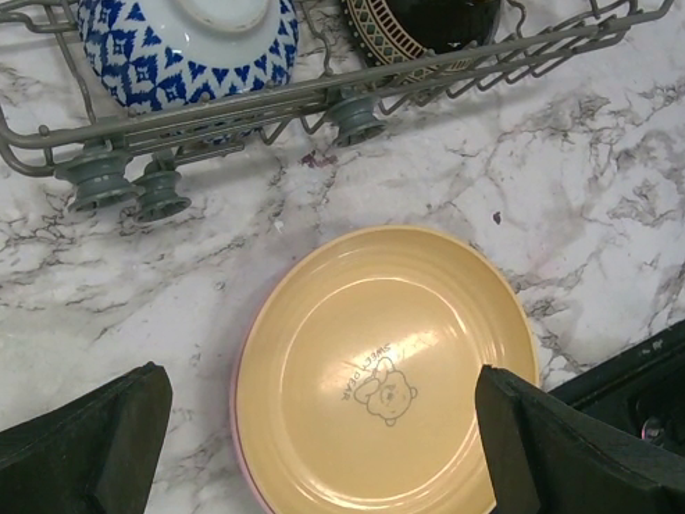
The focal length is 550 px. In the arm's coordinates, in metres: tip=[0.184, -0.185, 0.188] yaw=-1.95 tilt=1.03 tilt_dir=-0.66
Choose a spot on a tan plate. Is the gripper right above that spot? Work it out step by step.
Tan plate: at (367, 347)
Going straight down, the gripper lands at: (200, 371)
Offset right in the picture: about 0.099 m
Offset up in the picture: about 0.015 m
Picture right, in the arm's axes = (cos(yaw), sin(yaw)) = (cos(-1.95), sin(-1.95)) = (-0.370, -0.929)
Picture up, in the arm's axes = (-sin(yaw), cos(yaw)) = (0.929, -0.370)
Move = offset right * picture right + offset up * picture up = 0.099 * (-0.370, -0.929) + 0.015 * (0.929, -0.370) = (-0.023, -0.098) m
New position = tip + move = (0.184, -0.185) + (-0.023, -0.098) = (0.161, -0.283) m
Distance to move = sqrt((-0.023)^2 + (-0.098)^2) = 0.101 m
Lined up (within 0.02 m)? 0.101 >= 0.02, so no
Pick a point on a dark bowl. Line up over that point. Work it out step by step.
Dark bowl: at (405, 14)
Going straight down, the gripper lands at: (200, 371)
Offset right in the picture: about 0.101 m
Offset up in the picture: about 0.209 m
Picture right, in the arm's axes = (cos(yaw), sin(yaw)) = (cos(-1.95), sin(-1.95)) = (-0.370, -0.929)
Picture up, in the arm's axes = (-sin(yaw), cos(yaw)) = (0.929, -0.370)
Move = offset right * picture right + offset up * picture up = 0.101 * (-0.370, -0.929) + 0.209 * (0.929, -0.370) = (0.157, -0.171) m
New position = tip + move = (0.184, -0.185) + (0.157, -0.171) = (0.341, -0.356) m
Distance to move = sqrt(0.157^2 + (-0.171)^2) = 0.232 m
Lined up before moving (within 0.02 m)? 0.232 >= 0.02, so no
